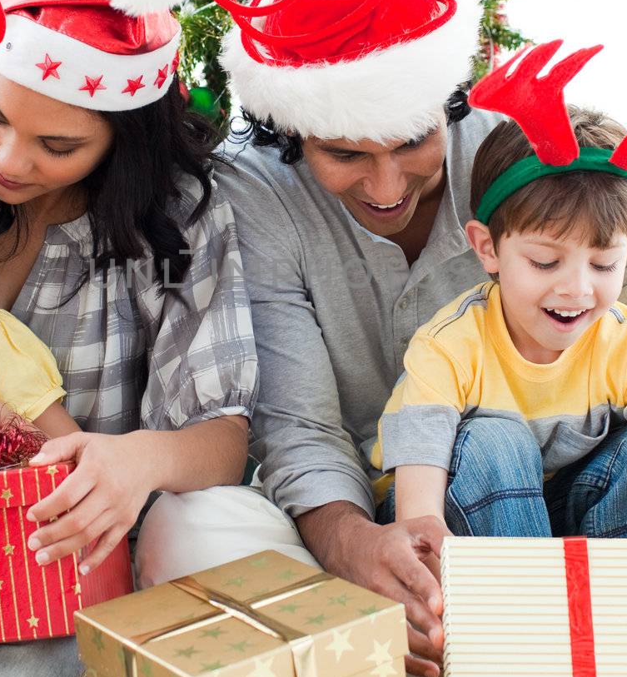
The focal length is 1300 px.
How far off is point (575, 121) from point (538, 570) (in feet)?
1.93

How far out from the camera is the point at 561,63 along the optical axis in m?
1.44

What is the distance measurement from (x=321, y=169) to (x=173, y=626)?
63 cm

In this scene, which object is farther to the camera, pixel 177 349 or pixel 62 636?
pixel 177 349

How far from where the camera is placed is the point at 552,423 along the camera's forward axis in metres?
1.63

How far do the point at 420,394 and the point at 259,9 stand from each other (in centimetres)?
53

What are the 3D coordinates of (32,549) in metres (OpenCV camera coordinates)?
(-0.29, 0.22, 1.35)

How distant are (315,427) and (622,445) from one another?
390 mm

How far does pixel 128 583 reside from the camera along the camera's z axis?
1.62 m

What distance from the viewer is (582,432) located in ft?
5.37

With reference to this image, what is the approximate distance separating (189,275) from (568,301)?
51 centimetres

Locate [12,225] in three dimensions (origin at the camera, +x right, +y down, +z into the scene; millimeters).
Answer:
(-397, -149, 1693)

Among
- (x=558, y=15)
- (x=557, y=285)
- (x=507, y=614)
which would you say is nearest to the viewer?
(x=507, y=614)

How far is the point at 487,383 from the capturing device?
161 cm

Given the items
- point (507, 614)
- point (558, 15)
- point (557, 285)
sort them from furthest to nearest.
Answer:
1. point (558, 15)
2. point (557, 285)
3. point (507, 614)

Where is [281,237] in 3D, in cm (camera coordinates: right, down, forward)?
(-4, -14, 178)

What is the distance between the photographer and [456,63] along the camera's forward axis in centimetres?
161

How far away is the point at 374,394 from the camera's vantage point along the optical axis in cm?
186

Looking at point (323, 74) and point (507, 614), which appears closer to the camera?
point (507, 614)

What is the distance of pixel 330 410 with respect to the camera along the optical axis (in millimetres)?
1736

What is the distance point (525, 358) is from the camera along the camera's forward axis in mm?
1616

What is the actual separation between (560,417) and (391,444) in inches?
8.6
